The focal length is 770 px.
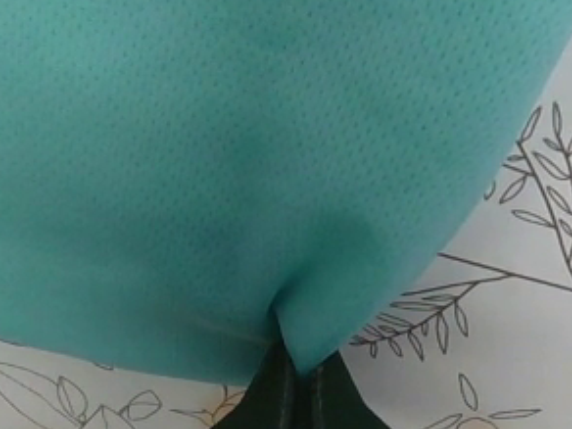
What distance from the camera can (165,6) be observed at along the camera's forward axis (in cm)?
11.6

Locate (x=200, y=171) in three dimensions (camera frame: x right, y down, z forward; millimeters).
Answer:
(-14, -7, 129)

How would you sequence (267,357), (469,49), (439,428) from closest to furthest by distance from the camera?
(469,49), (267,357), (439,428)

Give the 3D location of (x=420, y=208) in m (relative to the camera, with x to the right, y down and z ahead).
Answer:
(0.022, -0.001, 0.126)

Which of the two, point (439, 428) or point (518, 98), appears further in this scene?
point (439, 428)

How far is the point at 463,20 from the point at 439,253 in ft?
0.144

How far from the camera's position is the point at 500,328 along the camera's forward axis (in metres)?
0.142

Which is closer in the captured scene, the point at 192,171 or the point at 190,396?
the point at 192,171

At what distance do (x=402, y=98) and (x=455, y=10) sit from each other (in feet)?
0.049

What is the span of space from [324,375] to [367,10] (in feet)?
0.185

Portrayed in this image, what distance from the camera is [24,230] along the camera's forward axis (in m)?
0.138

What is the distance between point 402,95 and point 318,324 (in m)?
0.043

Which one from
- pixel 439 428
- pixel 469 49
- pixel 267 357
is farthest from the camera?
pixel 439 428

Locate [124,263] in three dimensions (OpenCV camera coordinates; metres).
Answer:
(-0.029, 0.009, 0.140)

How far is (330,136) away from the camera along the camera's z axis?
0.399 ft

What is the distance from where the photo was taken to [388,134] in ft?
0.392

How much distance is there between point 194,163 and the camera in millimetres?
128

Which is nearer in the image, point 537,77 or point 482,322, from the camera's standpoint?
point 537,77

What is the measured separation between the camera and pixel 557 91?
0.397 feet

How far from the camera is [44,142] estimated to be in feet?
0.422

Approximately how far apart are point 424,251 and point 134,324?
5.6 cm

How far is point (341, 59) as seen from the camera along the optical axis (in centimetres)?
11.6
